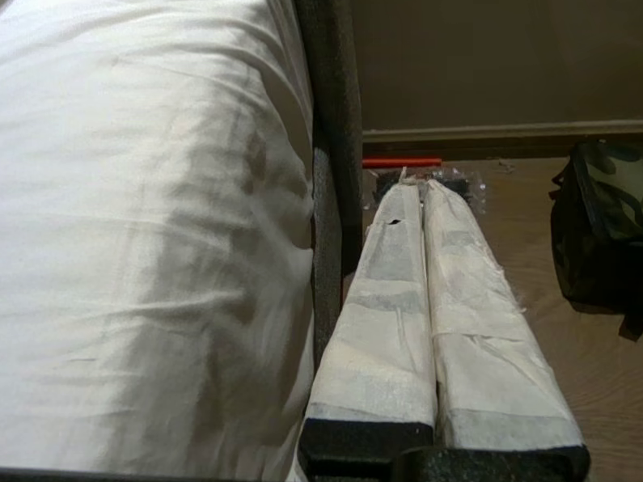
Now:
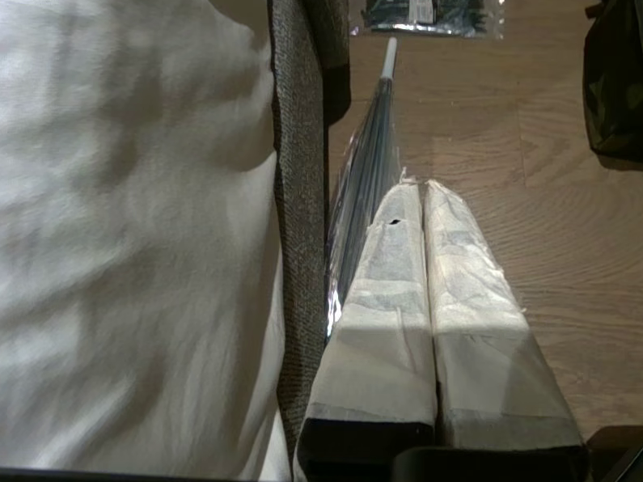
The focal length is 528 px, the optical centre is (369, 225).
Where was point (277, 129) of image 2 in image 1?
[313, 236]
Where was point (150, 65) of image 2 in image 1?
[263, 149]
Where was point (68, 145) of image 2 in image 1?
[233, 164]
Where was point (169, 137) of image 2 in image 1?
[264, 193]
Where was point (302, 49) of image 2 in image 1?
[330, 198]
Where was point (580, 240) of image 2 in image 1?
[561, 372]
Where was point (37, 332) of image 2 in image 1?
[215, 235]
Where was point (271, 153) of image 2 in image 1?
[310, 248]
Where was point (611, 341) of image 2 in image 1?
[600, 464]
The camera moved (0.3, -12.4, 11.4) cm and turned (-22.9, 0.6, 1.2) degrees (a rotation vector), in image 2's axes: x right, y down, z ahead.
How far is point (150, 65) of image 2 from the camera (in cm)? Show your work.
In image 1: (263, 149)
Lens distortion: small
Corrected for the turn = (263, 149) rotated by (22.9, -0.6, -1.2) degrees = (236, -91)
Disparity in y = -91 − 65 = -156 px
Pixels from centre = -91 − 225 = -316 px
Depth = (focal length × move down − pixels from centre × move ahead) / disparity = (528 × (-12.4) − (-316) × 11.4) / (-156) = (-6547.2 − (-3602.4)) / (-156) = -2944.8 / (-156) = 18.9 cm
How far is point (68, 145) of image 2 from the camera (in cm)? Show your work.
In image 1: (233, 164)
Lens distortion: small
Corrected for the turn = (233, 164) rotated by (22.9, -0.6, -1.2) degrees = (204, -71)
Disparity in y = -71 − 145 = -216 px
Pixels from centre = -71 − 225 = -296 px
Depth = (focal length × move down − pixels from centre × move ahead) / disparity = (528 × (-12.4) − (-296) × 11.4) / (-216) = (-6547.2 − (-3374.4)) / (-216) = -3172.8 / (-216) = 14.7 cm
